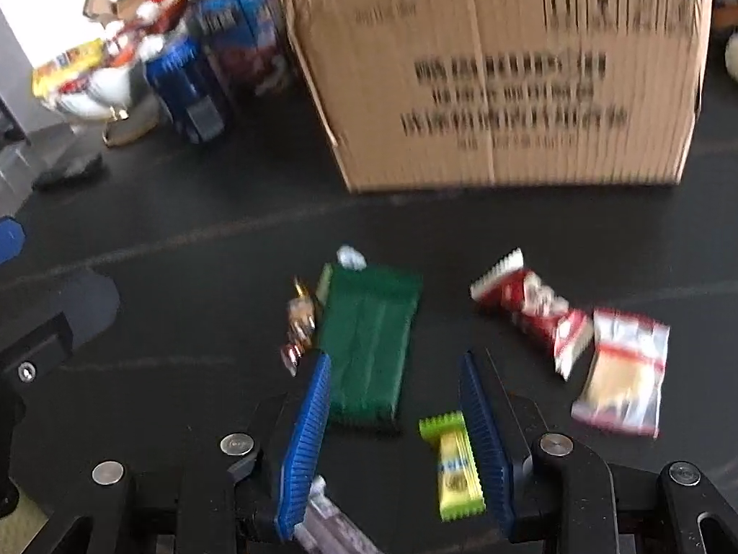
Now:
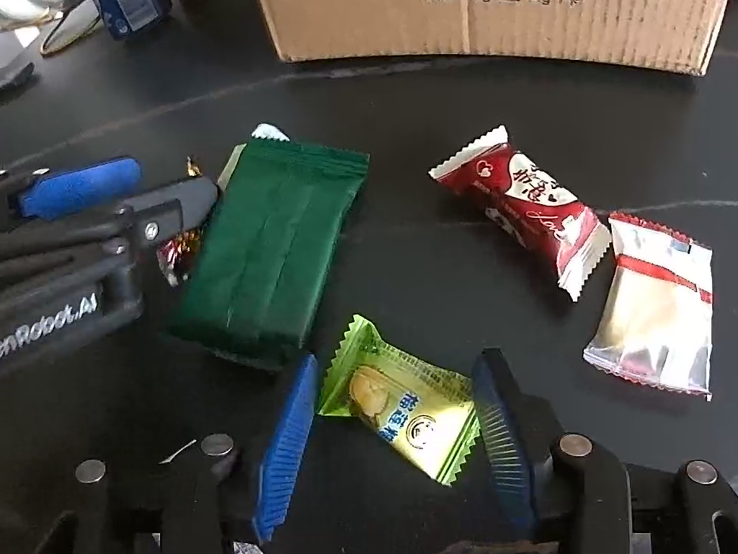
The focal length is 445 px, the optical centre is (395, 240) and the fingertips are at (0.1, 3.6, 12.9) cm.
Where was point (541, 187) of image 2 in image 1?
[545, 302]
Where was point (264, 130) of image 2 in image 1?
[345, 253]
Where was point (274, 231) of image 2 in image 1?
[365, 335]
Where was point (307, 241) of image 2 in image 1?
[388, 341]
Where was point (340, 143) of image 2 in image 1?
[400, 263]
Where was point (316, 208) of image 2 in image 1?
[391, 317]
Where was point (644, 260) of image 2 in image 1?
[616, 345]
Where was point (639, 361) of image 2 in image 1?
[608, 413]
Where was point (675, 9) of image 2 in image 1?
[652, 138]
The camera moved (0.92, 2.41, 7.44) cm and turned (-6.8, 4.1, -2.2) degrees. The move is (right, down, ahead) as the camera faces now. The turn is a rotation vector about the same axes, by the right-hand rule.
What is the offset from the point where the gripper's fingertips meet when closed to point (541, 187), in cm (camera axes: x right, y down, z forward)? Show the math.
In image 1: (545, 302)
Lens distortion: too large to triangulate
Depth by eye ≈ 13.8 cm
Right of the camera ≈ 4.7 cm
Down from the camera ≈ -1.7 cm
From the fingertips = (right, down, depth) - fingertips = (4.7, -1.7, 13.8) - (0.1, 3.6, 12.9) = (4.6, -5.3, 0.9) cm
Between the fingers? no
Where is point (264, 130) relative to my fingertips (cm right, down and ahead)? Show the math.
In image 1: (345, 253)
Lens distortion: too large to triangulate
Depth by eye ≈ 18.8 cm
Right of the camera ≈ -5.9 cm
Down from the camera ≈ -4.9 cm
From the fingertips = (right, down, depth) - fingertips = (-5.9, -4.9, 18.8) - (0.1, 3.6, 12.9) = (-6.0, -8.5, 5.9) cm
Between the fingers? no
